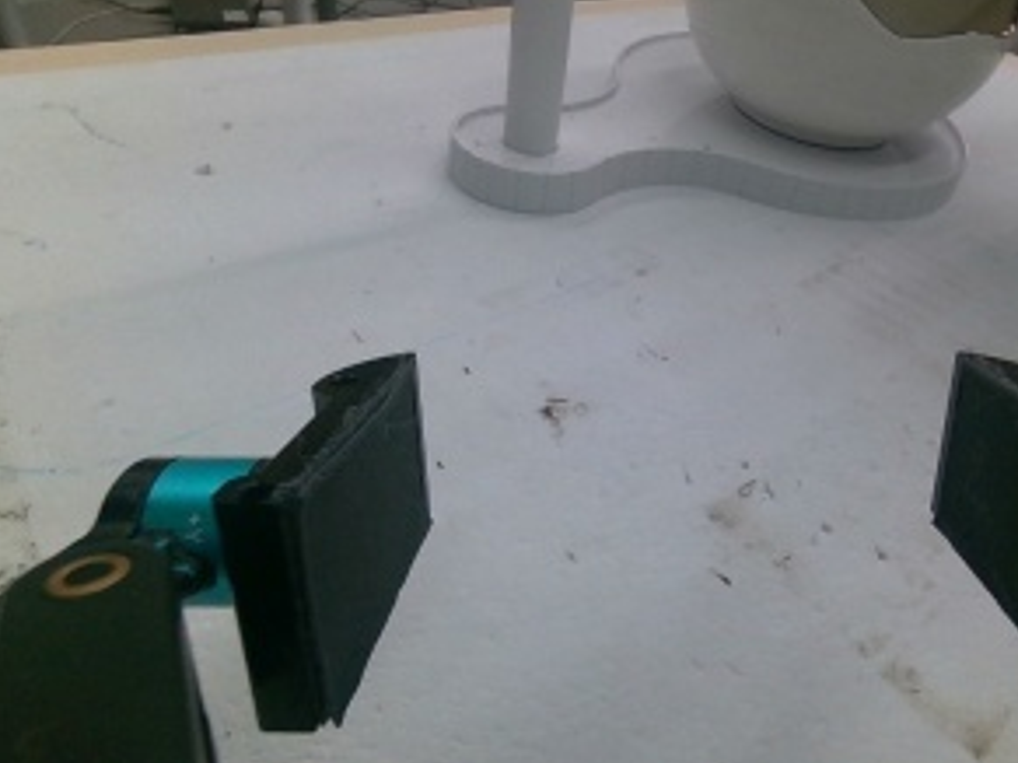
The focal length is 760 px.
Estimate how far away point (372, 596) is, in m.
0.085
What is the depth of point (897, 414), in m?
0.222
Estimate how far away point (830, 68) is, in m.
0.284
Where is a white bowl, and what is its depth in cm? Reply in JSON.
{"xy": [844, 54], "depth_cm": 27.7}
